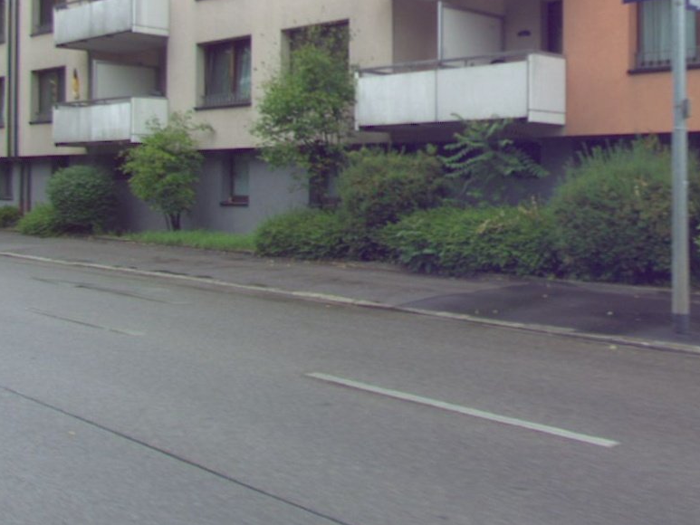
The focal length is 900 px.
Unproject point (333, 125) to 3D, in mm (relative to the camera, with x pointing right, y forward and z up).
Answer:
(-325, 19712, 2860)

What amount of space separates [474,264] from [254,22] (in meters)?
10.1

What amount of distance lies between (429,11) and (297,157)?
4.11 m

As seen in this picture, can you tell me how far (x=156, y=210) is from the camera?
76.9 feet

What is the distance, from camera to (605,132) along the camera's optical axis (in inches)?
574

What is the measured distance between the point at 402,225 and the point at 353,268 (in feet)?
5.45

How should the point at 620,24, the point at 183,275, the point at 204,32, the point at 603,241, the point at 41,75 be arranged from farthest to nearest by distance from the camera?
the point at 41,75
the point at 204,32
the point at 183,275
the point at 620,24
the point at 603,241

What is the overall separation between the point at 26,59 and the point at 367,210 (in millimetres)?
18743

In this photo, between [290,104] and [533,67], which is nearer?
[533,67]

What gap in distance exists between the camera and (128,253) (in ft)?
71.0

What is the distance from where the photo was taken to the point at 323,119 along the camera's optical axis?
18284 millimetres

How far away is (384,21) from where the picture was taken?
1844 centimetres

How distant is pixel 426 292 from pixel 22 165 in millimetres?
22400

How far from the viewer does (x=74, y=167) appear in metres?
29.6

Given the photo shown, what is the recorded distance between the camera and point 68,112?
2675cm

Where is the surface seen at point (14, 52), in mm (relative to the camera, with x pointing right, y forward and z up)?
(-10796, 31591, 6764)

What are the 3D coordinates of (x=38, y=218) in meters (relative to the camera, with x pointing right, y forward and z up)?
(-8.65, 27.75, 1.29)

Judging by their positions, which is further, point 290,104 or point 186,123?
point 186,123

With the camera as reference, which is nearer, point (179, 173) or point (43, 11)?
point (179, 173)

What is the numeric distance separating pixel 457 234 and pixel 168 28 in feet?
42.4

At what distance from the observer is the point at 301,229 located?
18.2 m

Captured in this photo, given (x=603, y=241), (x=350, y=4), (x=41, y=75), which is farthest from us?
(x=41, y=75)

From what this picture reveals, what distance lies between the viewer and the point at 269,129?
61.0 feet
